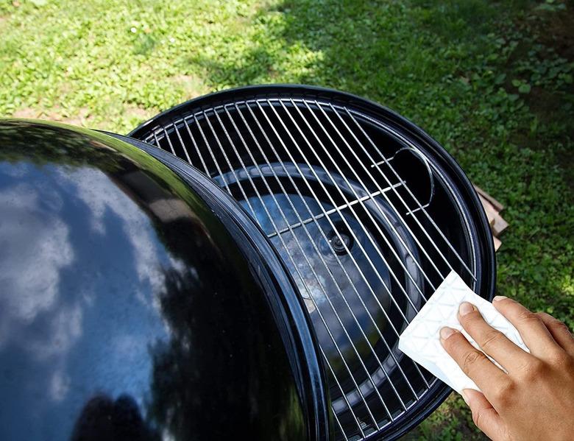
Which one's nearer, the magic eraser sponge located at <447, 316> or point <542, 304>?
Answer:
the magic eraser sponge located at <447, 316>
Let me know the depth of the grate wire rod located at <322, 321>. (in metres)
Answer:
0.71 metres
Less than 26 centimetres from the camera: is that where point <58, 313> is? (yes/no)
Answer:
no
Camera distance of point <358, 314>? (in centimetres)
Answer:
75 centimetres
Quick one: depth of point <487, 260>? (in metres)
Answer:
0.71 metres
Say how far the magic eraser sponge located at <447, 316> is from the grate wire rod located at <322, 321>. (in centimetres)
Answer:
15 centimetres
